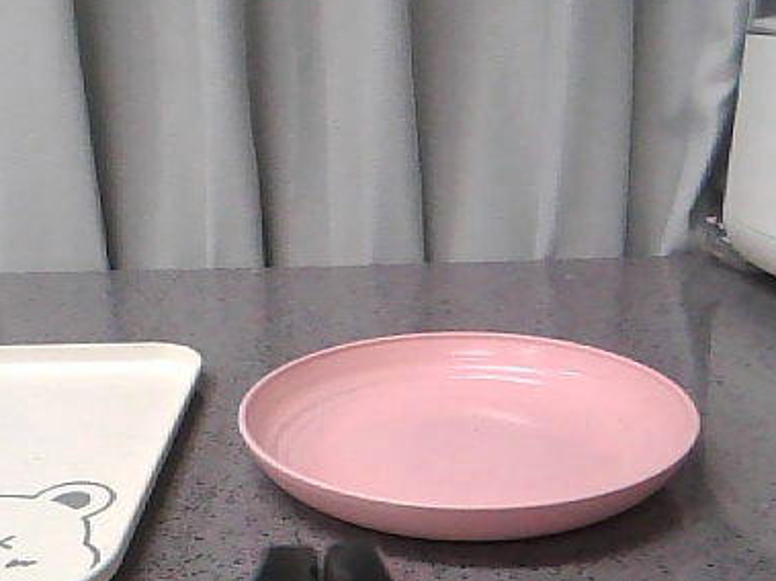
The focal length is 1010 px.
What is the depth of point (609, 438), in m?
0.46
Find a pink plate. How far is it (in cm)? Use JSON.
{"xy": [457, 434], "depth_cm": 47.6}
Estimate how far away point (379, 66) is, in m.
0.75
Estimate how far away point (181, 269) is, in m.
0.82
